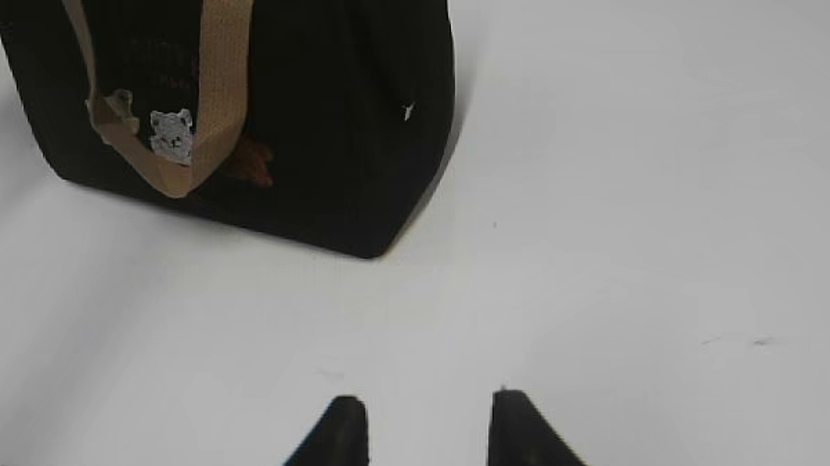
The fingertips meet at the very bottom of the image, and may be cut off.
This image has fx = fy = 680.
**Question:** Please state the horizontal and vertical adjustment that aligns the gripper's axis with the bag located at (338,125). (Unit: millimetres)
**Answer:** 42 millimeters to the left and 13 millimeters up to line up with the bag located at (338,125).

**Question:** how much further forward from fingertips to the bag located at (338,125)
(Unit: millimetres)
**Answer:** Still 261 millimeters.

